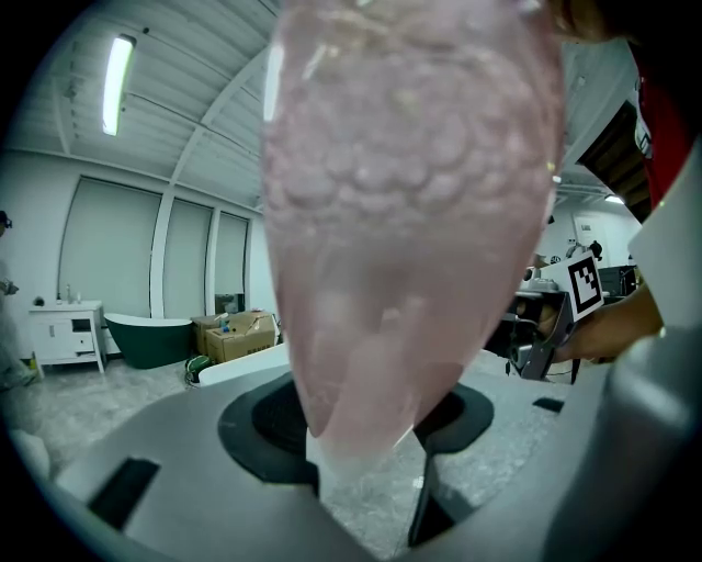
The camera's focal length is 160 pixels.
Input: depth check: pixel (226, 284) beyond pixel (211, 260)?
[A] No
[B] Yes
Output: B
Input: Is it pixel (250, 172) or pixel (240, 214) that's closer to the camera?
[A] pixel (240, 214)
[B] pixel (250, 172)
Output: B
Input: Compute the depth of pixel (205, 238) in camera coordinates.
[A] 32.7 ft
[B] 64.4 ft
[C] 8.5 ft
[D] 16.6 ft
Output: C
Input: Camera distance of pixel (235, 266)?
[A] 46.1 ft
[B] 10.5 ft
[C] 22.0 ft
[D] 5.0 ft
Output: B
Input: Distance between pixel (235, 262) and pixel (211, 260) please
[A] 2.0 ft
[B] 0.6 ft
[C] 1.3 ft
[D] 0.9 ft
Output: A
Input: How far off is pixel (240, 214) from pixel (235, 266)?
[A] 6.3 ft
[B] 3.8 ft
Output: B
